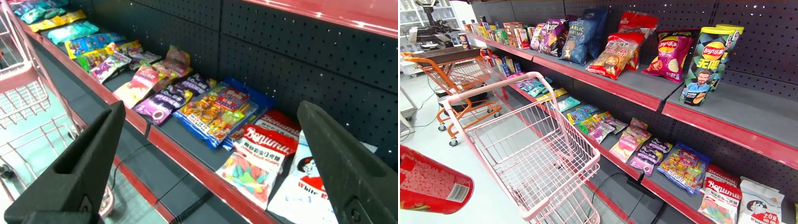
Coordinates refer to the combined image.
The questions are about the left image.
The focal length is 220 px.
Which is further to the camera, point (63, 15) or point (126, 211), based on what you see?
point (63, 15)

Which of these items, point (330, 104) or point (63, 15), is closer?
point (330, 104)

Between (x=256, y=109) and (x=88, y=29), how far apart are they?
2.994ft

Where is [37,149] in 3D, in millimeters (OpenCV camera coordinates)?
(-888, 204, 1225)

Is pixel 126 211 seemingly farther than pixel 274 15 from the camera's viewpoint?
Yes

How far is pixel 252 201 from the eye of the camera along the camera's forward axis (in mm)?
470

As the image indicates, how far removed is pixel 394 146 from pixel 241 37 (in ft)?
1.462

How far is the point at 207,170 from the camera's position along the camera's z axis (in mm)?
528

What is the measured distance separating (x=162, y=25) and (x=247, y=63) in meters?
0.378

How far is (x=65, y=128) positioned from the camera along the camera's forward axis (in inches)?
51.22

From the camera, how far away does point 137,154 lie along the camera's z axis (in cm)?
105.4

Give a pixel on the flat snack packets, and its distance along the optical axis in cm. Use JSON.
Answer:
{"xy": [214, 110], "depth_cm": 62.1}

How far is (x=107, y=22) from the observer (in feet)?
3.737

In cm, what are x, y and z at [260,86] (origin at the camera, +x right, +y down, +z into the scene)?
(18.2, -7.4, 68.2)

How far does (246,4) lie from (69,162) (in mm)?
600

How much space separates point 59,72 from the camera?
1574 millimetres

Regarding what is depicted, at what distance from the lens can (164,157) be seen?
1.034 m

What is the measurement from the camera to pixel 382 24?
0.172 metres
